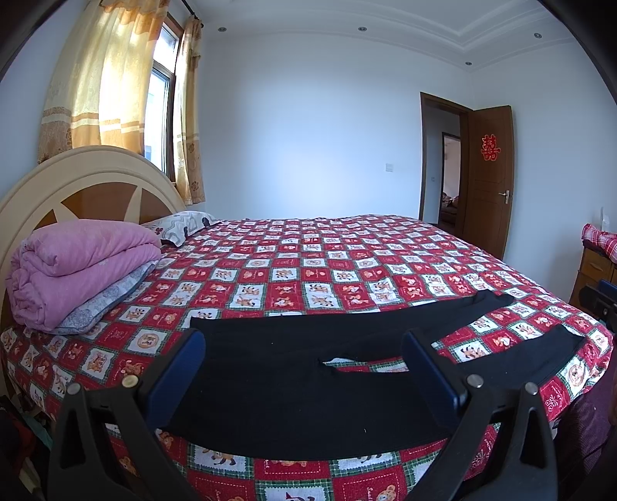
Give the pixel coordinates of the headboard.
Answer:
(89, 181)

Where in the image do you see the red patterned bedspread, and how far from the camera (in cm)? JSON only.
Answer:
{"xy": [309, 270], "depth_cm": 76.1}

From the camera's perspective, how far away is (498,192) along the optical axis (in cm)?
190.9

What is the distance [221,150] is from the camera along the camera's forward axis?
2211 mm

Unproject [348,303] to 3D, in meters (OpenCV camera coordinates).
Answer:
(0.120, 0.103, 0.584)

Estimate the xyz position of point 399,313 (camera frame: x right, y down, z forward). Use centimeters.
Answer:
(23.7, 12.1, 52.7)

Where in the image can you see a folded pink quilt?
(77,266)

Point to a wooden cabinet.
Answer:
[594,270]

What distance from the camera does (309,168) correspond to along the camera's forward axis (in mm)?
2351

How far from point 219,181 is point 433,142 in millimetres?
3875

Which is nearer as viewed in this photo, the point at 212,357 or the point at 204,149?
the point at 212,357

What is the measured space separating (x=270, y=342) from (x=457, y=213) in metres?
3.38

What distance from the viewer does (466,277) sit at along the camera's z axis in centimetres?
69.1

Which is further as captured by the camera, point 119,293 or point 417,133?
point 417,133

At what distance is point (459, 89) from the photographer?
75.61 inches

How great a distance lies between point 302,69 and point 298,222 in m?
1.87

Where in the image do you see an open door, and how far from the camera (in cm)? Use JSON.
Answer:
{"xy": [490, 177], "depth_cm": 200.3}

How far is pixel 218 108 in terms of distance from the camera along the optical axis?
2.03 metres

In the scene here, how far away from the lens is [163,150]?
1.53 metres

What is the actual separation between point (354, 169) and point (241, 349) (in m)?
2.40

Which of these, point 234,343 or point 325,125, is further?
point 325,125

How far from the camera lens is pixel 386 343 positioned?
1.390 feet
